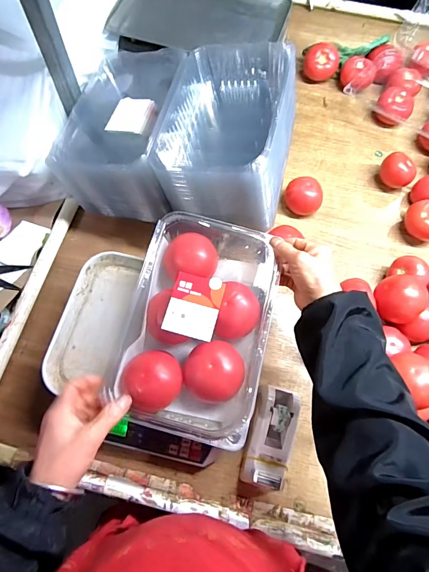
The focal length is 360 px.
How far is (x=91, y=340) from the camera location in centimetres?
50.2

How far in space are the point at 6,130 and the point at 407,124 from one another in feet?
2.685

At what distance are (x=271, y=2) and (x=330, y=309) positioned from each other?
720 millimetres

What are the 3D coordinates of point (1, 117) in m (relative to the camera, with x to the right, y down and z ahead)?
(-0.367, -0.291, 0.614)

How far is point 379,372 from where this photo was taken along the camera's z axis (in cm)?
36.9

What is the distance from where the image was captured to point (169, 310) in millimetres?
430

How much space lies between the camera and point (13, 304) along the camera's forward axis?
0.601 meters

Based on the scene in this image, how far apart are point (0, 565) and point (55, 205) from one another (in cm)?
55.8

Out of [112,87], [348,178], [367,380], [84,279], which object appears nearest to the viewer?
[367,380]

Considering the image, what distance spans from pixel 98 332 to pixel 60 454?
19.5 centimetres

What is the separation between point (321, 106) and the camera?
2.692 ft

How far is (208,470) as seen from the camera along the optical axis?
0.537m

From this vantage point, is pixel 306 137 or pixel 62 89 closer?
pixel 62 89

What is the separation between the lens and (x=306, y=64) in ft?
2.733

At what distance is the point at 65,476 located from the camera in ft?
1.096

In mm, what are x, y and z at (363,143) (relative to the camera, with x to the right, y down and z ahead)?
(329, -316, 786)

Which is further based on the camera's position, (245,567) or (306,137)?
(306,137)

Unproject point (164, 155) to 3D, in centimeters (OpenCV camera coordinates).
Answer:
(-7.7, -20.4, 55.5)

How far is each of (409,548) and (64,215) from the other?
2.205 ft

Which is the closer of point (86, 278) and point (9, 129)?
point (86, 278)

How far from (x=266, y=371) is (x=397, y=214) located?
0.421m

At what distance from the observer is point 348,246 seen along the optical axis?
2.267ft

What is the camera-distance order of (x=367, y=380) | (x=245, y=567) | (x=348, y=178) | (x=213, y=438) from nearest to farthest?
1. (x=245, y=567)
2. (x=367, y=380)
3. (x=213, y=438)
4. (x=348, y=178)
